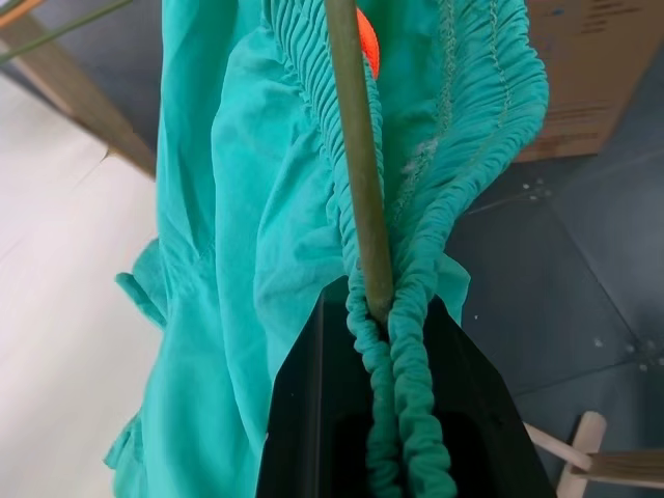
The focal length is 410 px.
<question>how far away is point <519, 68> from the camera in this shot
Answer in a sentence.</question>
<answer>Point <519, 68> has a depth from the camera of 9.1 centimetres.</answer>
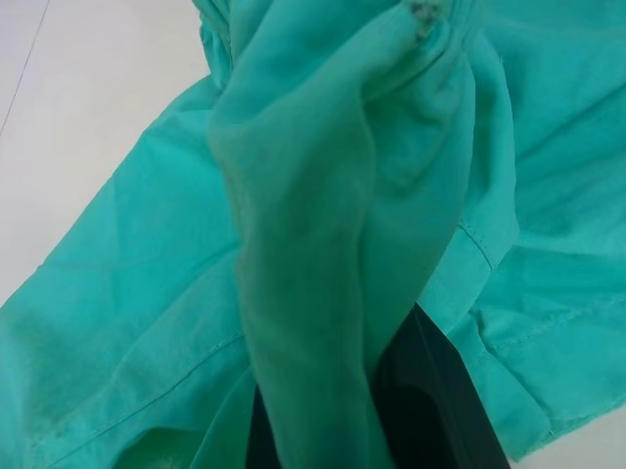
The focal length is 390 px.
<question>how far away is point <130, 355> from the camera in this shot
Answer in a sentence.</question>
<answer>Point <130, 355> has a depth from the camera of 11.9 centimetres.</answer>
